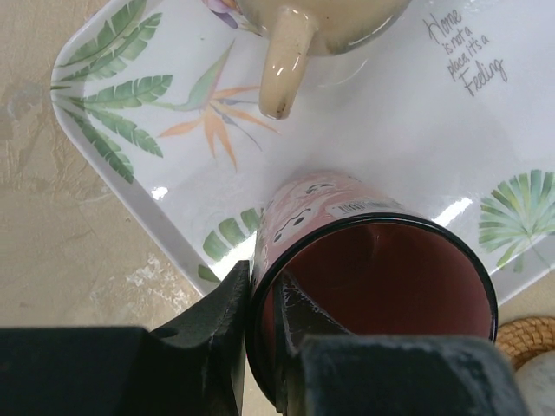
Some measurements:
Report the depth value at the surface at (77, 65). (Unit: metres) The surface at (77, 65) sits about 0.218 metres away.
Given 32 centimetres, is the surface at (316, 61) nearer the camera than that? yes
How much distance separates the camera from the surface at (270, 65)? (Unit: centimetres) Roughly 14.8 centimetres from the viewpoint.
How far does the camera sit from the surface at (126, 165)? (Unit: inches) That's 9.2 inches.
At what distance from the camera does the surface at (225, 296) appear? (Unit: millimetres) The depth is 99 millimetres.
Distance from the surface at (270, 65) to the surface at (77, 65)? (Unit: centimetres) 14.9 centimetres
